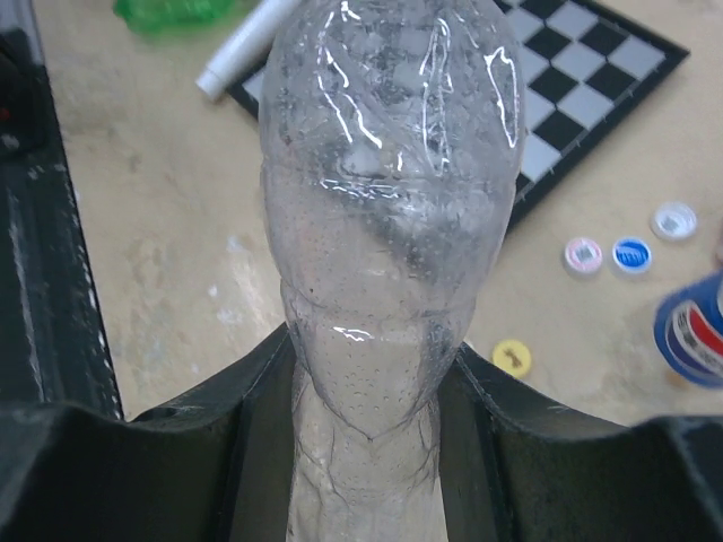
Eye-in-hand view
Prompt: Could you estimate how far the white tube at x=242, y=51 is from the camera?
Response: 46.3 cm

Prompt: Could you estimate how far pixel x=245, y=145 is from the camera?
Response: 45.4 cm

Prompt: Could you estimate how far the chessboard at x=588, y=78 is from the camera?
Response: 40.1 cm

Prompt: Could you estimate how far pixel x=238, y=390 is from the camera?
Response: 8.7 cm

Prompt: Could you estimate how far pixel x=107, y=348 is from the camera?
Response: 39.9 cm

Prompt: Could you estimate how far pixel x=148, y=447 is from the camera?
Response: 4.5 cm

